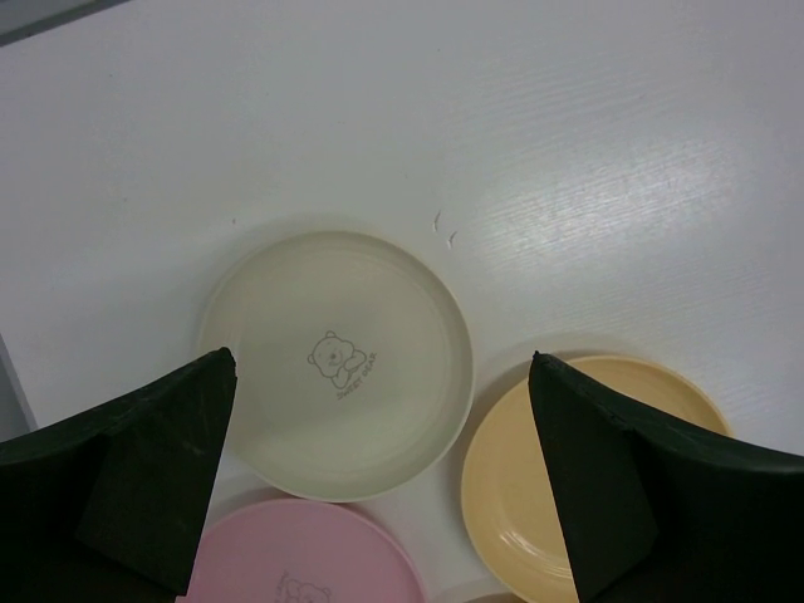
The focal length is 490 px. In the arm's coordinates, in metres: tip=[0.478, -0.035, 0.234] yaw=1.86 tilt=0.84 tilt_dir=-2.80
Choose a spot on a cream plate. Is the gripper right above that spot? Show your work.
Cream plate: pixel (337, 364)
Going straight down, the gripper lands at: (412, 317)
Gap right in the image ≈ -0.055 m
Gap up in the image ≈ -0.036 m
Image right, in the arm's axes = (cos(yaw), sin(yaw)) = (cos(1.86), sin(1.86)) = (-0.285, 0.958)
Image up, in the arm's axes = (-sin(yaw), cos(yaw)) = (-0.958, -0.285)
Move = gap right * image right + gap up * image up = -0.055 * (-0.285, 0.958) + (-0.036) * (-0.958, -0.285) = (0.050, -0.042) m
New position = tip + move = (0.478, -0.035) + (0.050, -0.042) = (0.528, -0.077) m
Length of the move = sqrt(0.050^2 + (-0.042)^2) = 0.065 m
Lined up (within 0.02 m)? 0.065 >= 0.02, so no
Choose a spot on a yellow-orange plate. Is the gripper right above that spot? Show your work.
Yellow-orange plate: pixel (528, 478)
Going straight down, the gripper lands at: (412, 317)
Gap right in the image ≈ 0.087 m
Gap up in the image ≈ -0.123 m
Image right, in the arm's axes = (cos(yaw), sin(yaw)) = (cos(1.86), sin(1.86)) = (-0.285, 0.958)
Image up, in the arm's axes = (-sin(yaw), cos(yaw)) = (-0.958, -0.285)
Move = gap right * image right + gap up * image up = 0.087 * (-0.285, 0.958) + (-0.123) * (-0.958, -0.285) = (0.093, 0.118) m
New position = tip + move = (0.478, -0.035) + (0.093, 0.118) = (0.571, 0.083) m
Length of the move = sqrt(0.093^2 + 0.118^2) = 0.150 m
Lined up (within 0.02 m)? 0.150 >= 0.02, so no
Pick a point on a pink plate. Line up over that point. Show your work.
Pink plate: pixel (302, 559)
Going straight down, the gripper lands at: (412, 317)
Gap right in the image ≈ -0.088 m
Gap up in the image ≈ -0.192 m
Image right, in the arm's axes = (cos(yaw), sin(yaw)) = (cos(1.86), sin(1.86)) = (-0.285, 0.958)
Image up, in the arm's axes = (-sin(yaw), cos(yaw)) = (-0.958, -0.285)
Move = gap right * image right + gap up * image up = -0.088 * (-0.285, 0.958) + (-0.192) * (-0.958, -0.285) = (0.209, -0.030) m
New position = tip + move = (0.478, -0.035) + (0.209, -0.030) = (0.687, -0.065) m
Length of the move = sqrt(0.209^2 + (-0.030)^2) = 0.211 m
Lined up before moving (within 0.02 m)? 0.211 >= 0.02, so no
